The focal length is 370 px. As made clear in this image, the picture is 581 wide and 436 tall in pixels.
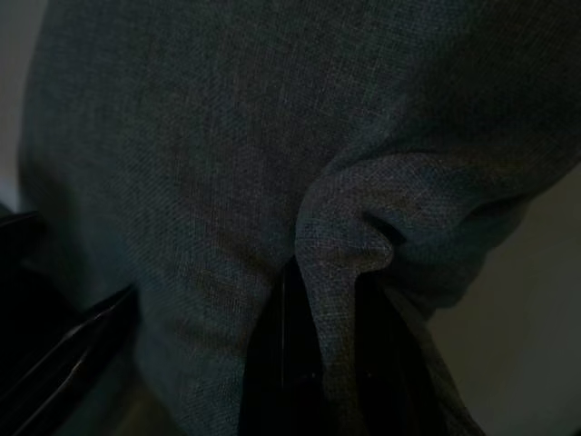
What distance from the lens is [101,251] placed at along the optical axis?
0.117 meters

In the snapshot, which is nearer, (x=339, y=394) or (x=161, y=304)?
(x=339, y=394)

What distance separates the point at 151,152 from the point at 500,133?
8.3cm

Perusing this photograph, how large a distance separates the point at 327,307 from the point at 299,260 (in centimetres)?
1.3

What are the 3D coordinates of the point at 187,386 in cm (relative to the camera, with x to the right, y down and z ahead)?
(-2.8, 4.7, 10.0)

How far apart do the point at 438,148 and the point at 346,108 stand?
22 mm

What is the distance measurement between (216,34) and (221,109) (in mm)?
17

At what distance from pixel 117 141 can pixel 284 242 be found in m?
0.053

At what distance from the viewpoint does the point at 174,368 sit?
4.14 inches

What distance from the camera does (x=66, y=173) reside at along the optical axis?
11.6 centimetres

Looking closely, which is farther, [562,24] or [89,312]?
[89,312]

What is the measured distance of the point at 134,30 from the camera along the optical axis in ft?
0.305

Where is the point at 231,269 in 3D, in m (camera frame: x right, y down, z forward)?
(-0.015, 0.014, 0.095)

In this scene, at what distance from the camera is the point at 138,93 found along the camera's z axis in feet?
0.312

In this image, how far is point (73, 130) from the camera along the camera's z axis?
0.108m

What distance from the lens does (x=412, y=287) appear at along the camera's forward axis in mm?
104

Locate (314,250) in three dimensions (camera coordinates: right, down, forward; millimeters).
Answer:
(5, 8, 82)

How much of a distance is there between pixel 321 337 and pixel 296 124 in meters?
0.049

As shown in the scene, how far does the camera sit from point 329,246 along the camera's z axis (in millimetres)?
81

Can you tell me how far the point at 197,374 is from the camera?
0.098 meters
